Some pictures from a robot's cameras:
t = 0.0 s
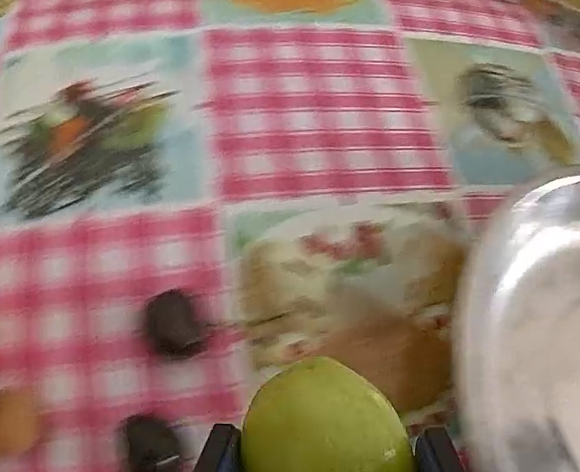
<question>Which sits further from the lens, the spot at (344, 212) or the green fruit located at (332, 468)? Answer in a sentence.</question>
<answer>Depth comparison of the green fruit located at (332, 468) and the spot at (344, 212): the farther is the spot at (344, 212).</answer>
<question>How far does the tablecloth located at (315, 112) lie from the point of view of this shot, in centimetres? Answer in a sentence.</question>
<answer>From the lens, the tablecloth located at (315, 112) is about 27.1 centimeters away.</answer>
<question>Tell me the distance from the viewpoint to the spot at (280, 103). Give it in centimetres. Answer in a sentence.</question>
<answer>The photo places the spot at (280, 103) at a depth of 27.1 centimeters.</answer>
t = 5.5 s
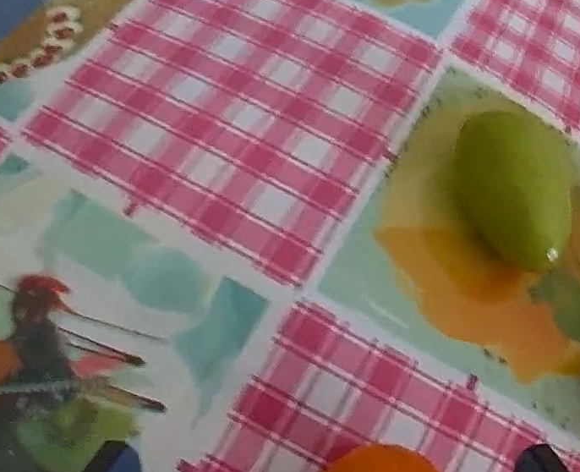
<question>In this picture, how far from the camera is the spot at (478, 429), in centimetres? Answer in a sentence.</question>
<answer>The spot at (478, 429) sits 14.5 centimeters from the camera.</answer>
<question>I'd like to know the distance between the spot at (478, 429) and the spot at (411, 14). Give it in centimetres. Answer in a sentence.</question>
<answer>Measured point to point, the spot at (478, 429) and the spot at (411, 14) are 17.2 centimeters apart.</answer>
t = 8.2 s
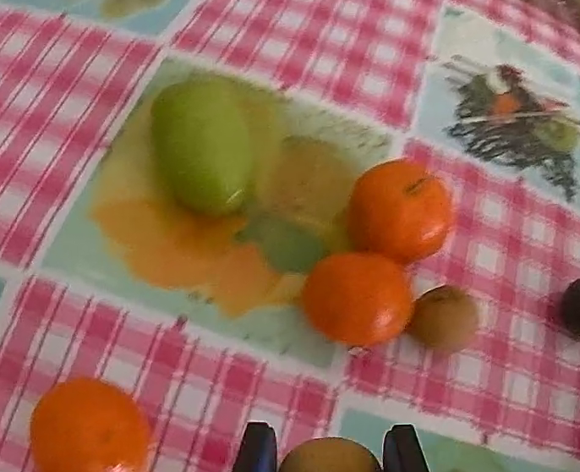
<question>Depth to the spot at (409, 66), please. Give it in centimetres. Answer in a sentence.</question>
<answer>In camera coordinates, the spot at (409, 66) has a depth of 26.0 centimeters.</answer>
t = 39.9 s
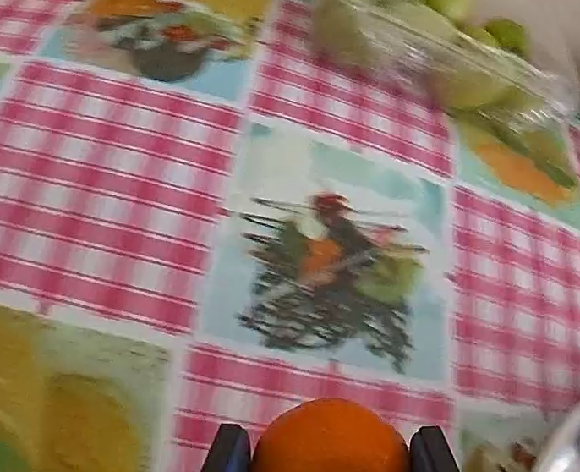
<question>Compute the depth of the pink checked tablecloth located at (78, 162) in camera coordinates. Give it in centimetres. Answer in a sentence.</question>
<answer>The camera depth at the pink checked tablecloth located at (78, 162) is 22.4 centimeters.</answer>
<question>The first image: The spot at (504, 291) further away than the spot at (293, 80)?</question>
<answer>No.</answer>
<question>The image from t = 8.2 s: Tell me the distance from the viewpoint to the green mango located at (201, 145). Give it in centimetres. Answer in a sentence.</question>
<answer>The green mango located at (201, 145) appears at a camera distance of 17.7 centimeters.</answer>
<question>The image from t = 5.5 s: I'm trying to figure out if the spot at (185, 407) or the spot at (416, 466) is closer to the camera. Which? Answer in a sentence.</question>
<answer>Weighing the spot at (185, 407) against the spot at (416, 466) for camera distance, the nearer is the spot at (416, 466).</answer>
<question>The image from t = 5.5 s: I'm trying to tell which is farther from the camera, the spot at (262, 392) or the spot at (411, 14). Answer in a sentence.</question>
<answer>In terms of distance to the camera, between the spot at (262, 392) and the spot at (411, 14) the larger belongs to the spot at (411, 14).</answer>
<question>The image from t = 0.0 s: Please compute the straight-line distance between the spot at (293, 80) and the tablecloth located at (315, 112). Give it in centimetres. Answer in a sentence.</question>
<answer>The distance of the spot at (293, 80) from the tablecloth located at (315, 112) is about 2.5 centimeters.</answer>
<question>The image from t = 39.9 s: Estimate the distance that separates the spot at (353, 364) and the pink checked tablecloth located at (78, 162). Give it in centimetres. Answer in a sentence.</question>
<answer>The spot at (353, 364) and the pink checked tablecloth located at (78, 162) sit about 15.4 centimeters from each other.</answer>
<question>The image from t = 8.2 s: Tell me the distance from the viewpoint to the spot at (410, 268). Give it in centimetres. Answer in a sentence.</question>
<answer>The camera is separated from the spot at (410, 268) by 20.5 centimeters.</answer>
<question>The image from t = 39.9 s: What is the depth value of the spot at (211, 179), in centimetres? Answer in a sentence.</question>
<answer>The photo places the spot at (211, 179) at a depth of 24.0 centimeters.</answer>
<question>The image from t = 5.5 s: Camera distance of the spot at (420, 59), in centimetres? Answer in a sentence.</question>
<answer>Looking through the camera, the spot at (420, 59) is about 20.1 centimeters away.</answer>
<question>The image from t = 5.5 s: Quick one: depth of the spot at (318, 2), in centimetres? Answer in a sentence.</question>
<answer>From the lens, the spot at (318, 2) is about 21.0 centimeters away.</answer>
